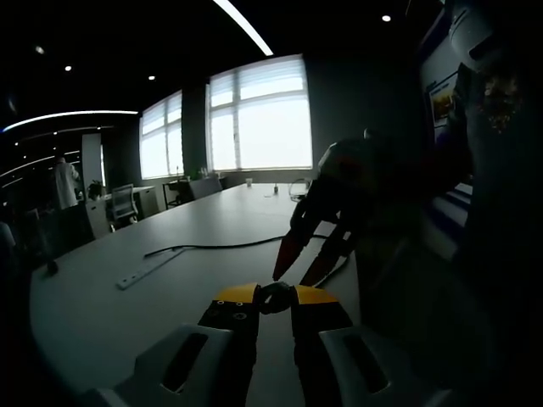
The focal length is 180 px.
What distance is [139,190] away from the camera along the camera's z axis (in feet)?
9.25

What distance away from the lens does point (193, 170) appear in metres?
3.23

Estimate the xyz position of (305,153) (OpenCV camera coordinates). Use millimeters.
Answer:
(441, -726, 2448)

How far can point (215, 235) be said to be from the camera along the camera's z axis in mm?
717

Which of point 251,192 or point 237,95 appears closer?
point 251,192

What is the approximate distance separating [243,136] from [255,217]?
2.19m

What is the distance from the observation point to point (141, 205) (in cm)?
281.4

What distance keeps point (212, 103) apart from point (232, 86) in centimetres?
48.8

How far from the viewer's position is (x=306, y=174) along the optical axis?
8.051 feet

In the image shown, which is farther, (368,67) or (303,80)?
(303,80)

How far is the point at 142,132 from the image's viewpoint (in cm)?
381.6

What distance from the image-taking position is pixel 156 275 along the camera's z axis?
0.42 m

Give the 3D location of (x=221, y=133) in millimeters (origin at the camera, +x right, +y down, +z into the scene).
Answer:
(-923, -1253, 2874)

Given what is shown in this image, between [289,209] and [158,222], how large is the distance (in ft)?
2.58

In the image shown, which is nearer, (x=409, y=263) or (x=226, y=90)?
(x=409, y=263)

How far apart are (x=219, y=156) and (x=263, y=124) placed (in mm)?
993

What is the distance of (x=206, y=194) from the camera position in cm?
166.1
